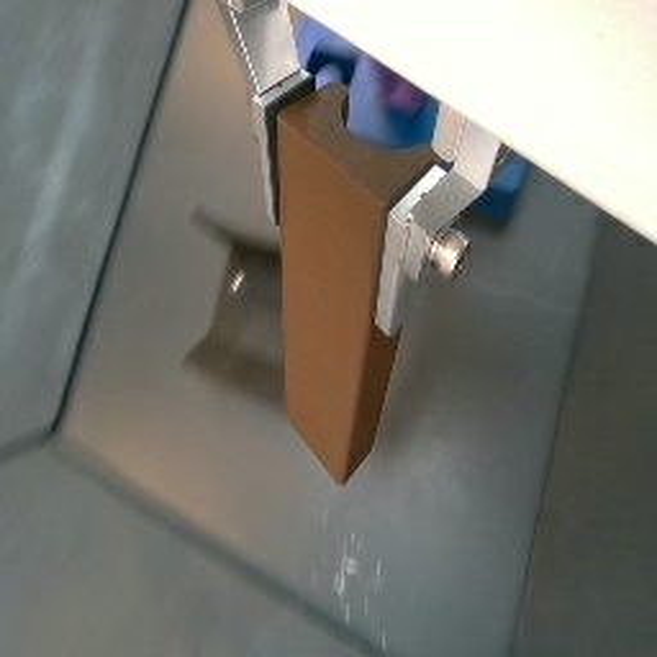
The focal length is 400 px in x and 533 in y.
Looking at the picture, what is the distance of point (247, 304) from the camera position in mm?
408

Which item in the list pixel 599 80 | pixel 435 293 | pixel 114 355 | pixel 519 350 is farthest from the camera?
pixel 114 355

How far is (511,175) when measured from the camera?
30.4 cm

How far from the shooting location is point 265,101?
12.6 cm

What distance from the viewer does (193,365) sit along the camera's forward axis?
1.254 feet

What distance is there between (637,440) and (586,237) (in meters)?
0.133

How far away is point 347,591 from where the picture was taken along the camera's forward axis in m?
0.344

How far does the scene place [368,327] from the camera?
143 millimetres

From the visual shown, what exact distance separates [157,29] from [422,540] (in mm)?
526

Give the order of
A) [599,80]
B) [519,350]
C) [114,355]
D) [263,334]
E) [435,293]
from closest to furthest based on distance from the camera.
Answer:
[599,80], [519,350], [435,293], [263,334], [114,355]

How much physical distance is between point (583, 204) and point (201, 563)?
0.411m

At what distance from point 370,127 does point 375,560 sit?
28.0 centimetres

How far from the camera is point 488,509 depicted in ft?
1.047

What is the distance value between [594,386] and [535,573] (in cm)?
11.2

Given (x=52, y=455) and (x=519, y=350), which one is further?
(x=52, y=455)

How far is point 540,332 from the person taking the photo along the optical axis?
32.7 centimetres

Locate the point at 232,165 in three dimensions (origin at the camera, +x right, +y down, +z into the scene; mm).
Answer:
(-99, -137, 449)

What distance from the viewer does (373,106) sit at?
0.349 metres

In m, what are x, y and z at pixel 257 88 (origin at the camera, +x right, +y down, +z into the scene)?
(-0.020, -0.057, 0.125)

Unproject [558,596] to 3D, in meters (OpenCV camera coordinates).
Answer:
(0.164, 0.139, 0.274)

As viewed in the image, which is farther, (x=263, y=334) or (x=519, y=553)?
(x=263, y=334)

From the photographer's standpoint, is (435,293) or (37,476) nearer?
(435,293)

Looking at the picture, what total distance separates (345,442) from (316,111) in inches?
4.83
